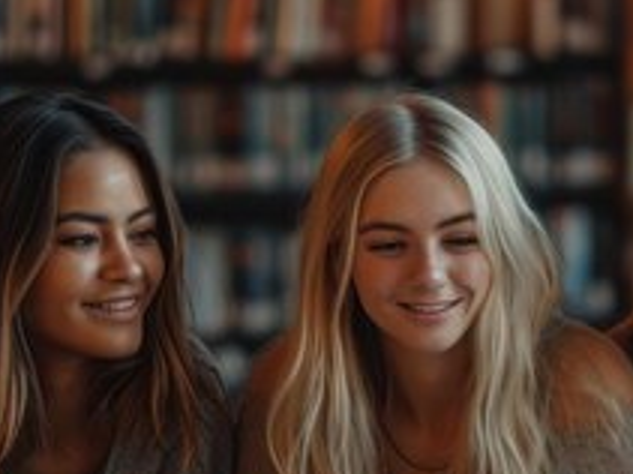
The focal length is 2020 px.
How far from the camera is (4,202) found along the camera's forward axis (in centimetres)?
251

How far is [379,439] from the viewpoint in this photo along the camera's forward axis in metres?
2.46

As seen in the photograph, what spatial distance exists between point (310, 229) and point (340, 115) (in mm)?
2821

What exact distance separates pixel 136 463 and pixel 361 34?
3.01 metres

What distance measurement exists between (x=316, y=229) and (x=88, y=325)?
30 cm

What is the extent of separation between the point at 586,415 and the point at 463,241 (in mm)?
255

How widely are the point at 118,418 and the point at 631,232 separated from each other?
2.88m

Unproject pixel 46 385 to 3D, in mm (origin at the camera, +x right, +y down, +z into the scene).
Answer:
(-340, 187, 2574)

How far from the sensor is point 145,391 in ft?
8.31

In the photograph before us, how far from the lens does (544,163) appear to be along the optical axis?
5.30 meters

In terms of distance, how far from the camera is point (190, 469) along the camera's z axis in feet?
8.01

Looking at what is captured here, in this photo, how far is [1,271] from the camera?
2494mm

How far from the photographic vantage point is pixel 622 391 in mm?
2417

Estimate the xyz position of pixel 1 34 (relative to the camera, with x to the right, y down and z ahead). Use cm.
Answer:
(-82, -53, 531)

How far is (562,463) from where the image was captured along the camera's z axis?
2.37 m

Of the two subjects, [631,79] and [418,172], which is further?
[631,79]

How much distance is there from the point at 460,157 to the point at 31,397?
61 centimetres

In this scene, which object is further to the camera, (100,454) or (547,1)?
(547,1)

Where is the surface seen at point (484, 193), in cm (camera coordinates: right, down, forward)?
(20, -5, 244)

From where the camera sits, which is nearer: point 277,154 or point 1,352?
point 1,352

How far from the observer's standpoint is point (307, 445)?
2.36 meters
